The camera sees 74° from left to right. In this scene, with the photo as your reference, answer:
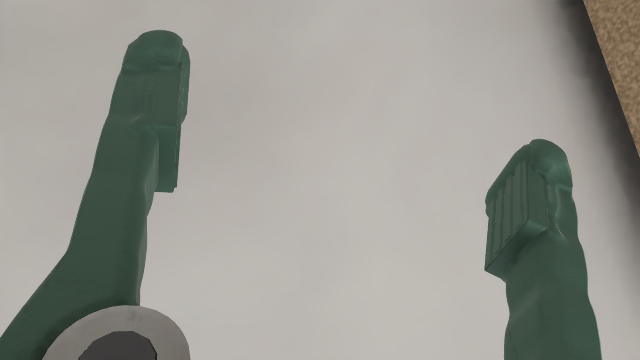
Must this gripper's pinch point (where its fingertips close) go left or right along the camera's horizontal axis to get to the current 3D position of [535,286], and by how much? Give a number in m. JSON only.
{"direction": "right", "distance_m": 0.039}

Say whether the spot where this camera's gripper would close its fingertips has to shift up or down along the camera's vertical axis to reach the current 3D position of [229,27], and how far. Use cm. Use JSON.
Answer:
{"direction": "up", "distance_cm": 11.2}

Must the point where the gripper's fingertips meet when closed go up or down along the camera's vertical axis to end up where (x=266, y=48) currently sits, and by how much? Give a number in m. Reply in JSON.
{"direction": "up", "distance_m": 0.094}

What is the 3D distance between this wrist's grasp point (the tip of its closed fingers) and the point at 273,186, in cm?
20.1

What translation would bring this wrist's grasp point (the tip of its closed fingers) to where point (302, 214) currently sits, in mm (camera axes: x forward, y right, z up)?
(193, -23, -44)

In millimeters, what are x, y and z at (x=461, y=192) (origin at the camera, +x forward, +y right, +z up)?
(355, 119, -10)

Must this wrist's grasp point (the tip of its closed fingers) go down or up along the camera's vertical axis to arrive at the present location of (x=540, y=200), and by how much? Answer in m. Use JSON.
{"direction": "down", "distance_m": 0.023}

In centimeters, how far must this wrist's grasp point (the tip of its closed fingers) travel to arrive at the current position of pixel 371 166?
21.5

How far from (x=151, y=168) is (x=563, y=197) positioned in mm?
107

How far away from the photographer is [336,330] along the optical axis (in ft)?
1.014

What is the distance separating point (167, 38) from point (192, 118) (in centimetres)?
22.8

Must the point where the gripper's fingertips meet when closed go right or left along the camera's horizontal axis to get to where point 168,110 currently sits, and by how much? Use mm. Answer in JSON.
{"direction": "left", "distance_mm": 45}

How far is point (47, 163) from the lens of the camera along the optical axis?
0.304 metres

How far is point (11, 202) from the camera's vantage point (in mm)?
294

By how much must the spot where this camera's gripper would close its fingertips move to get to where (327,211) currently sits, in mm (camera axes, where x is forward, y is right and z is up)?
(197, -4, -42)

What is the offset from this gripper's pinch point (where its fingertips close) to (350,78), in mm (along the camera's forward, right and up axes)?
(231, 16, 70)

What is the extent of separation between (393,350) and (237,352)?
0.113 m

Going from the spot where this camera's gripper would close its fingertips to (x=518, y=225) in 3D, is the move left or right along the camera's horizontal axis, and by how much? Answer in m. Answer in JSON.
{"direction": "right", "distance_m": 0.040}

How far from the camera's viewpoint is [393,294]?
0.323 meters

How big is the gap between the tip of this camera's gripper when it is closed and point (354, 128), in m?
0.221
